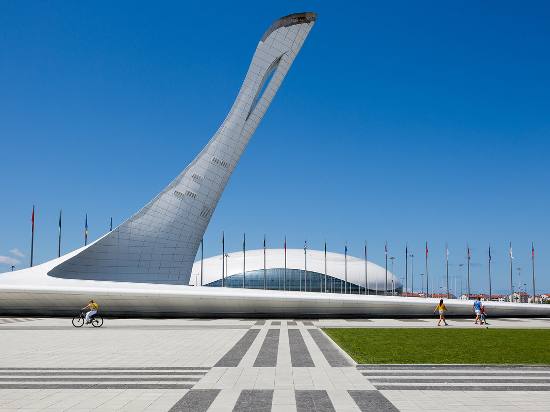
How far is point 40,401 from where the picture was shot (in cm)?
697

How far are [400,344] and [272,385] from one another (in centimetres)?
610

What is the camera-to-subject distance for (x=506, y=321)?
23.6 meters

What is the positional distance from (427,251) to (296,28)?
32.1 meters

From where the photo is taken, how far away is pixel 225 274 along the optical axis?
6913 centimetres

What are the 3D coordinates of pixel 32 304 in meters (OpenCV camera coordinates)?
(-12.59, 5.12, 24.94)

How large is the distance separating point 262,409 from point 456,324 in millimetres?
17551

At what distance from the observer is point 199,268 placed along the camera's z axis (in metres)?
73.1

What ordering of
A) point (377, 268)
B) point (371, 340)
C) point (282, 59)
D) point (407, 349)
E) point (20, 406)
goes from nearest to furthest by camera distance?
1. point (20, 406)
2. point (407, 349)
3. point (371, 340)
4. point (282, 59)
5. point (377, 268)

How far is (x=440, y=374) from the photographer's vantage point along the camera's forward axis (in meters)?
8.79

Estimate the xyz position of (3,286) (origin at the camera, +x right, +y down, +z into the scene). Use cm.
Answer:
(-1354, 401, 2406)

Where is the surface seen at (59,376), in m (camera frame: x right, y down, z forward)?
(-3.95, 3.14, 8.82)

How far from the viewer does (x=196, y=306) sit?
81.3 feet

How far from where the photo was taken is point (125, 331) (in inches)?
696

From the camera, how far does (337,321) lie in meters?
23.5

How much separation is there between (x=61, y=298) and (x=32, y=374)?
54.7ft

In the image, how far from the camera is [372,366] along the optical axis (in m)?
9.56

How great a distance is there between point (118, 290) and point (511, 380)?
1966 cm

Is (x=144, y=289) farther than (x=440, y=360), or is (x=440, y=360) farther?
(x=144, y=289)

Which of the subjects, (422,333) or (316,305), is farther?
(316,305)

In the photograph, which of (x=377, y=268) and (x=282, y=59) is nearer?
(x=282, y=59)

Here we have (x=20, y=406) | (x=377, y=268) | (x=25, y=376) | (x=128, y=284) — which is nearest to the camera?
(x=20, y=406)

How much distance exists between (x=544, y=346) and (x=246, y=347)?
7948 millimetres
